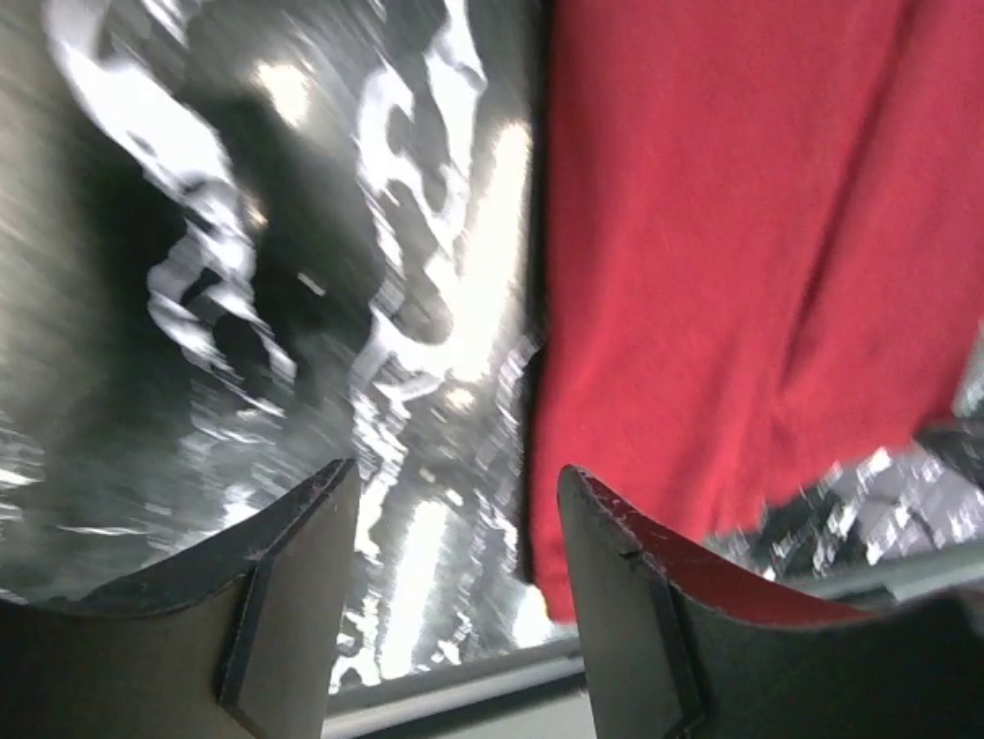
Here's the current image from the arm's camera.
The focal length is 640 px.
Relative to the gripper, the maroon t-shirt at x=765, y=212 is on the right.
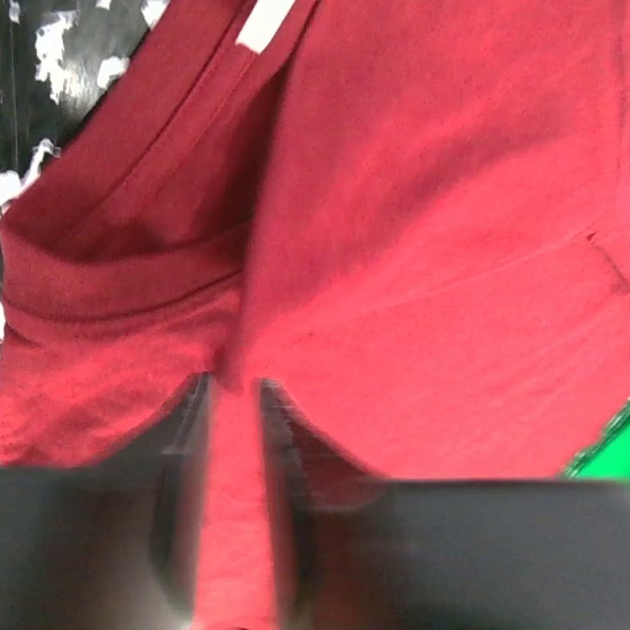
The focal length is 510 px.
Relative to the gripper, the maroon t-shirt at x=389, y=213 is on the right.
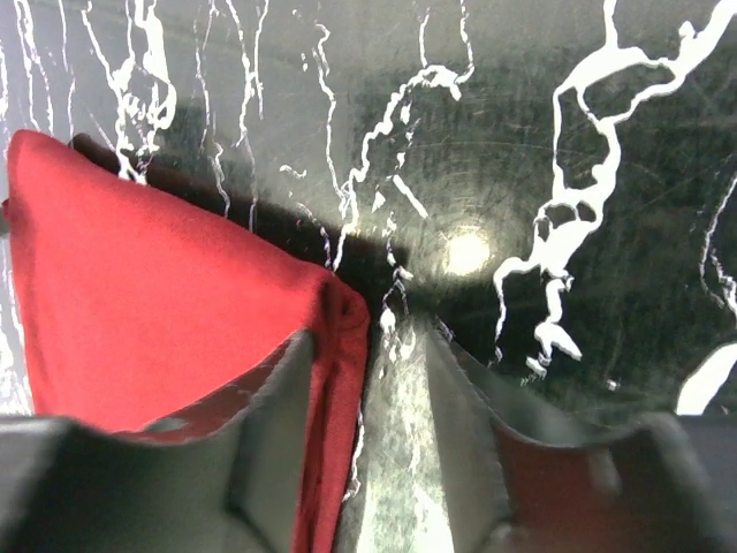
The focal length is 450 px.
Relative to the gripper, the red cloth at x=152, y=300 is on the left.
